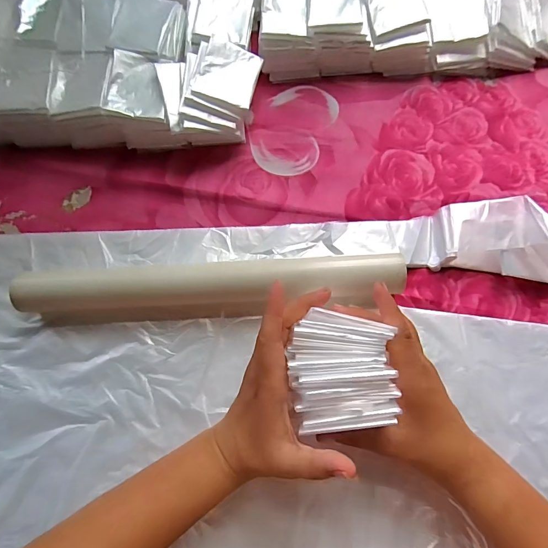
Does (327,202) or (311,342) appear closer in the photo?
(311,342)

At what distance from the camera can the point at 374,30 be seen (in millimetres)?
414

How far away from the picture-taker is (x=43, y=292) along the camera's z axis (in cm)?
33.4

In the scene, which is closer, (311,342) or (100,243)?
(311,342)

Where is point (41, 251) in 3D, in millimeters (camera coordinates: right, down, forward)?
(-243, -23, 377)

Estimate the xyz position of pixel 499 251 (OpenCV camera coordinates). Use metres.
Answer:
(0.217, -0.022, 0.344)

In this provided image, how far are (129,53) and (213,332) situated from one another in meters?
0.32

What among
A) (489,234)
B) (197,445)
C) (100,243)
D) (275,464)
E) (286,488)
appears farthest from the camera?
(100,243)

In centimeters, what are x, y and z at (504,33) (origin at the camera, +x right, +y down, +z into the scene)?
(26.6, -27.7, 41.2)

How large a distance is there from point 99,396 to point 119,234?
162 mm

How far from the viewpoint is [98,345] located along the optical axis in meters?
0.35

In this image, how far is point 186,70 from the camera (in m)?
0.39

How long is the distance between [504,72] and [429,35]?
10.6cm

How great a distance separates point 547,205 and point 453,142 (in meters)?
0.12

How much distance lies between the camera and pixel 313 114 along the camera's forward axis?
0.43 m

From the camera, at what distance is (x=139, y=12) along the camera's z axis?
41.5 cm

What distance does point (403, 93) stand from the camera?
431 millimetres

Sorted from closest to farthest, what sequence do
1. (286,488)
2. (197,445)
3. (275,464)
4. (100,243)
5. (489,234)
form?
(275,464), (197,445), (286,488), (489,234), (100,243)

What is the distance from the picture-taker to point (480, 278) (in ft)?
1.17

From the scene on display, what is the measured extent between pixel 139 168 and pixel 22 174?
0.13 m

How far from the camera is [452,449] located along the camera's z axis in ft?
0.81

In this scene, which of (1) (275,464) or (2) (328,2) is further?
(2) (328,2)

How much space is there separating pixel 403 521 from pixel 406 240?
0.803 ft
